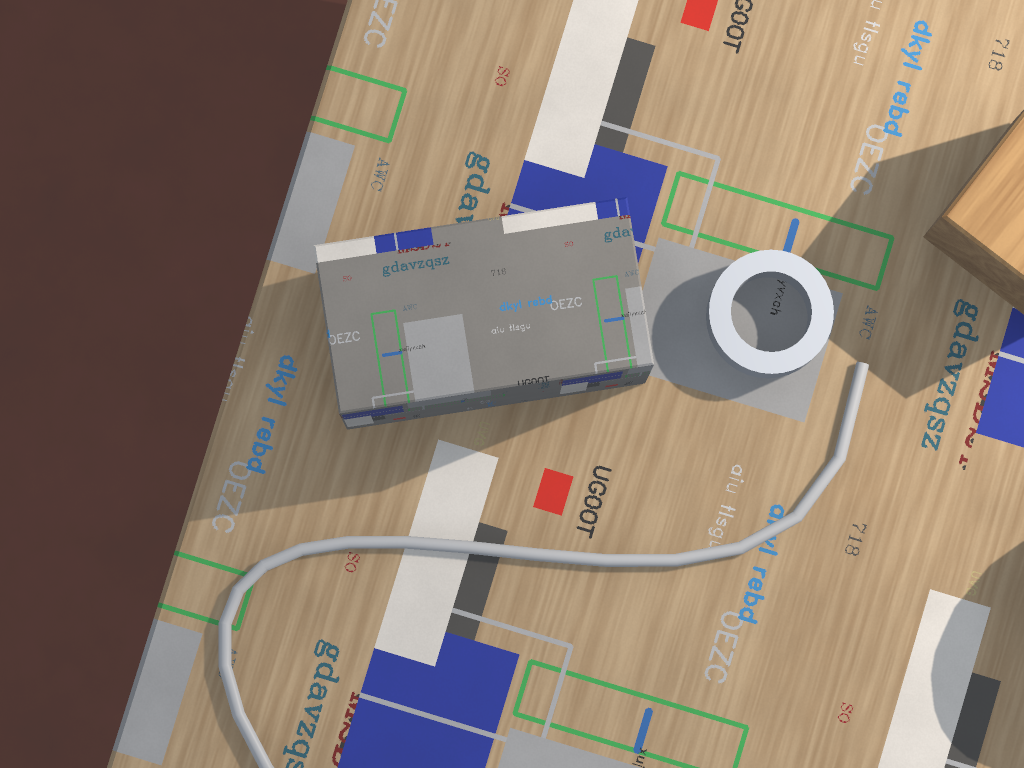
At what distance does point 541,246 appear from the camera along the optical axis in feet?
4.286

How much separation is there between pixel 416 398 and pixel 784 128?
202 mm

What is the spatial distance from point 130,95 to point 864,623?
3.521 ft

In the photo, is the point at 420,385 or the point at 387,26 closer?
the point at 420,385

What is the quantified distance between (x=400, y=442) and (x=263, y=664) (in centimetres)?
10.3

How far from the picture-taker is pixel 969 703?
4.492 ft

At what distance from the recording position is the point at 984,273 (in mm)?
1365

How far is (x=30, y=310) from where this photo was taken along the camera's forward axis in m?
2.312

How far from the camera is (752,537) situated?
4.494 feet

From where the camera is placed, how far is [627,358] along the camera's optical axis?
4.274 feet

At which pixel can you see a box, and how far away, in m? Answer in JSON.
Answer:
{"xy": [484, 313], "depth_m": 1.304}

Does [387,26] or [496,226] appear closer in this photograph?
[496,226]

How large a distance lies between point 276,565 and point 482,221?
0.168m

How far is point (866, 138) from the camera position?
139.0 cm

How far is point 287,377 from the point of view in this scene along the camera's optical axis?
137.9 centimetres

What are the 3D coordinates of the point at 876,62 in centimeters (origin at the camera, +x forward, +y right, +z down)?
(139.3, 14.7, -12.9)

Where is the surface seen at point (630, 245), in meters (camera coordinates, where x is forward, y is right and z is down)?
(1.307, 0.045, -0.052)
